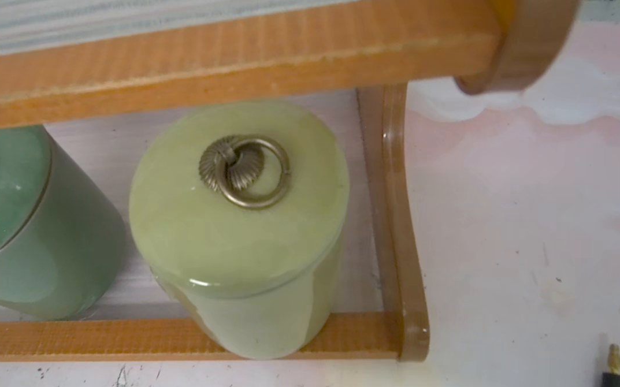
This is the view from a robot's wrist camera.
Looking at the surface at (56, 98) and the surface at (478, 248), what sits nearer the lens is the surface at (56, 98).
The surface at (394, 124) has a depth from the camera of 8.1 inches.
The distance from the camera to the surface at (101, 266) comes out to 7.6 inches.
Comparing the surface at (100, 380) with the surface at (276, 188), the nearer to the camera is the surface at (276, 188).
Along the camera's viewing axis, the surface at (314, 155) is 5.3 inches out.
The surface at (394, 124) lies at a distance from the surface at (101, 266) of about 6.6 inches.
